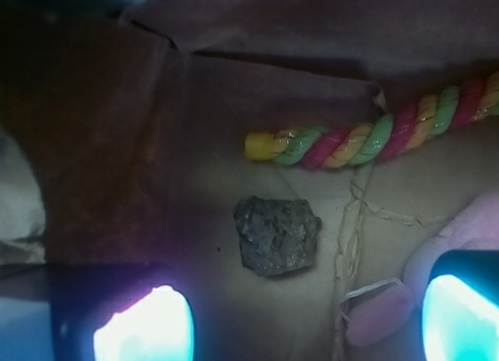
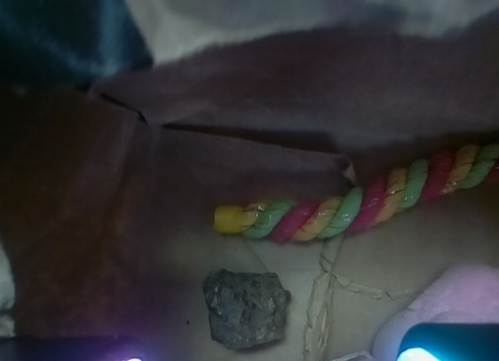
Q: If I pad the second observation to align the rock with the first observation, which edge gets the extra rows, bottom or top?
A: bottom
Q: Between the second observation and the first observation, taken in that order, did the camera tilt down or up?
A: down
